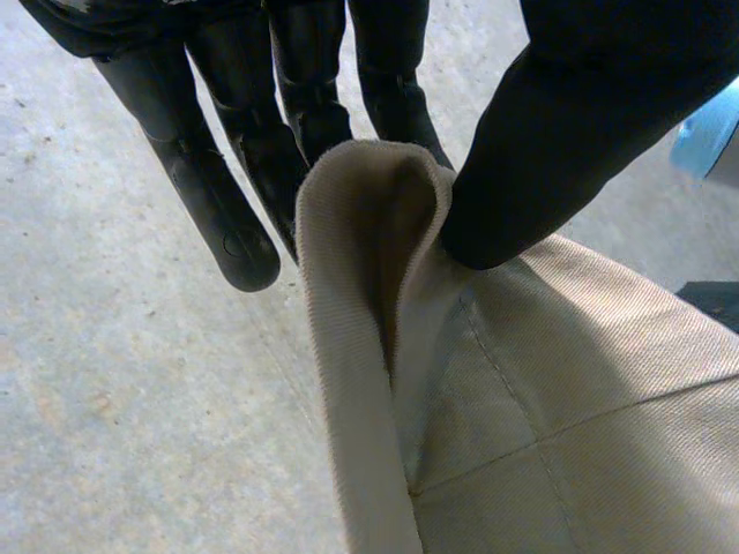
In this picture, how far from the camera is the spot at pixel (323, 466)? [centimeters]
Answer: 73.2 centimeters
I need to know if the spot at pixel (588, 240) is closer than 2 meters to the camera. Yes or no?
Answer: Yes
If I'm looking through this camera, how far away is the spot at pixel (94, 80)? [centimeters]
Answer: 71.2 centimeters
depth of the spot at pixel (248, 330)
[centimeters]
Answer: 72.7 centimeters
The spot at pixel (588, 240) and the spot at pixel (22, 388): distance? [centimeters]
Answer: 109.1 centimeters
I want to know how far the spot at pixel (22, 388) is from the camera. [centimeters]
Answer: 60.4 centimeters
